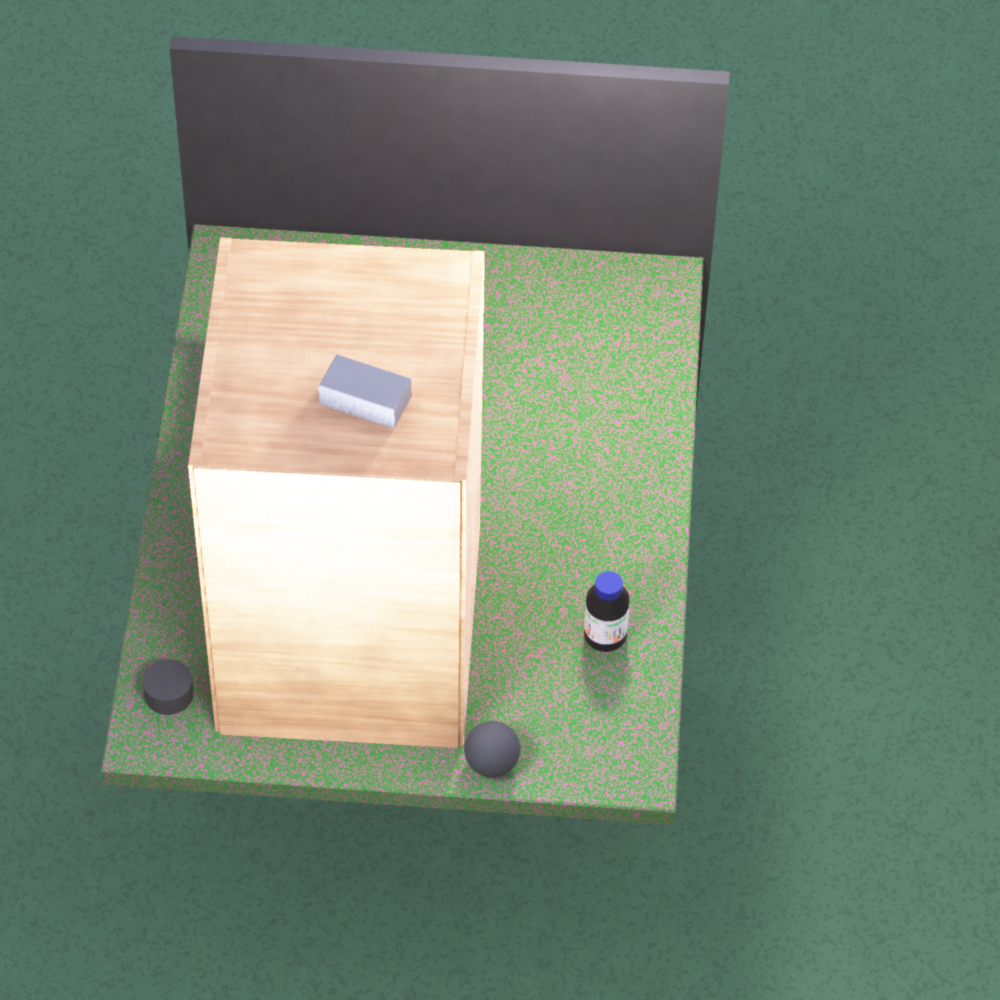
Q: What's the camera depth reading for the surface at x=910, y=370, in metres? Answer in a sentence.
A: From the viewpoint of this photo, the surface at x=910, y=370 is 5.09 meters away.
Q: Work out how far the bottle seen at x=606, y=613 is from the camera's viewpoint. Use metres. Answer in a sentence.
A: In camera coordinates, the bottle seen at x=606, y=613 has a depth of 3.65 meters.
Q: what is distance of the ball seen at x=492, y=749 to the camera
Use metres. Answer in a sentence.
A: The depth at the ball seen at x=492, y=749 is 3.56 meters.
